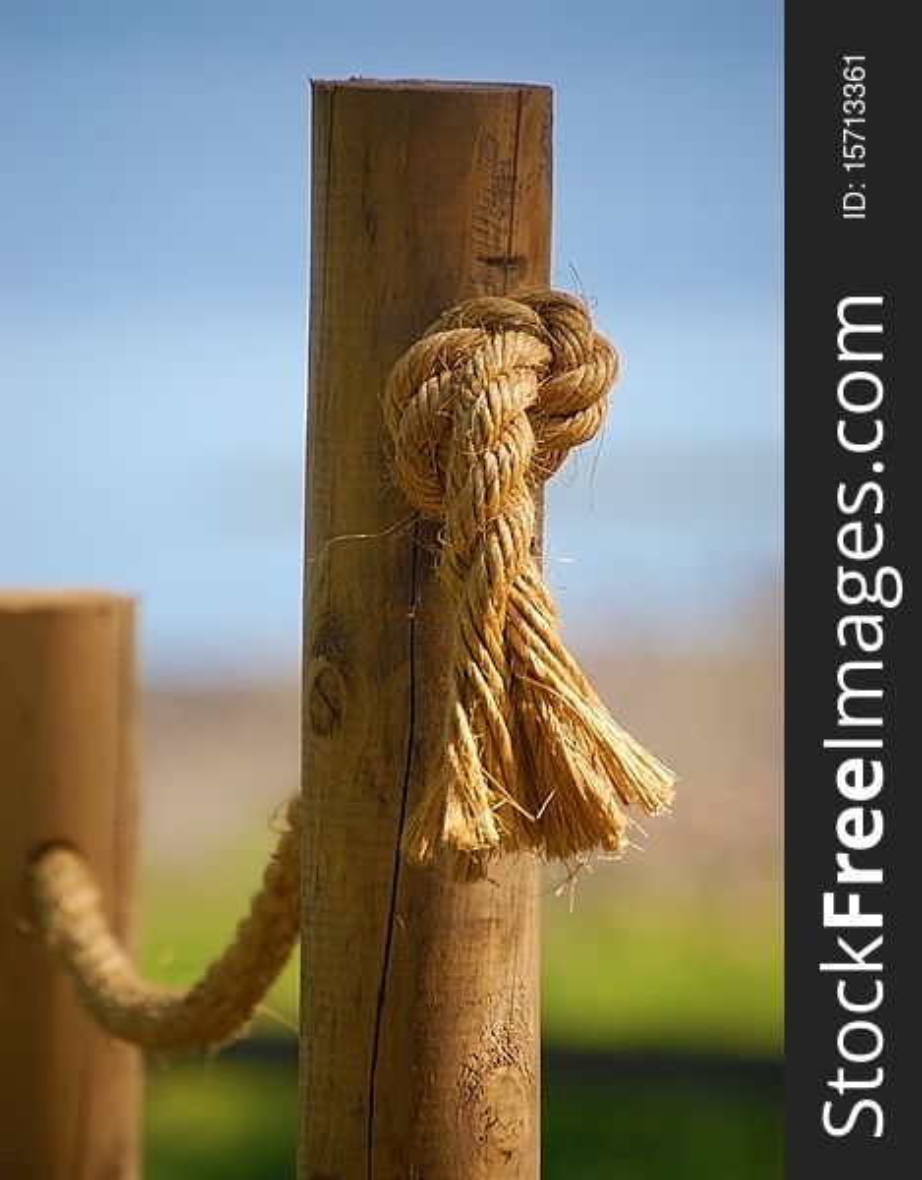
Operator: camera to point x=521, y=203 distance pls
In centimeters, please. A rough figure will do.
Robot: Close to 125 centimeters.
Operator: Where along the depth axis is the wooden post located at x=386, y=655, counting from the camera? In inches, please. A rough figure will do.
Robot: 49 inches or so.
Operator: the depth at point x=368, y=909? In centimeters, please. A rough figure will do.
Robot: Its depth is about 125 centimeters.
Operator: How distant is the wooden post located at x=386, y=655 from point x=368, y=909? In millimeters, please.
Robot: I'd say 107 millimeters.
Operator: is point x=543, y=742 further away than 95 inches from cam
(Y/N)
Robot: N
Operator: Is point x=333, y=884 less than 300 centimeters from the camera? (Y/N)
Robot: Y
